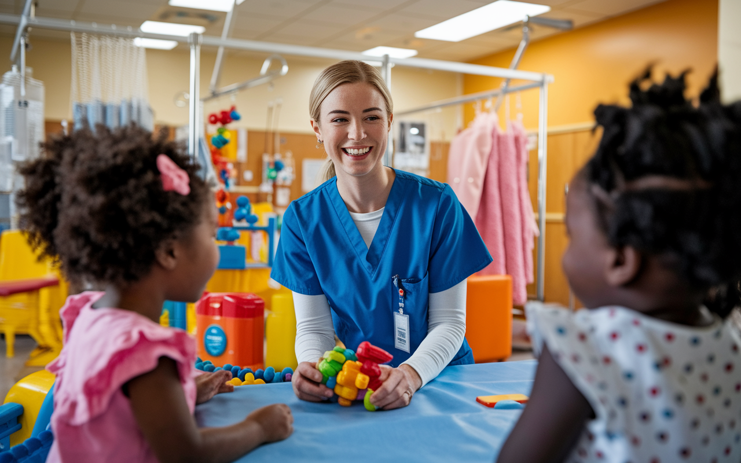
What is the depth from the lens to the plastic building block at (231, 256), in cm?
310.4
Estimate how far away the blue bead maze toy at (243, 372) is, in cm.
159.0
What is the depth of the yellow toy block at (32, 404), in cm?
135.1
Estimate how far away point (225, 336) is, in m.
2.48
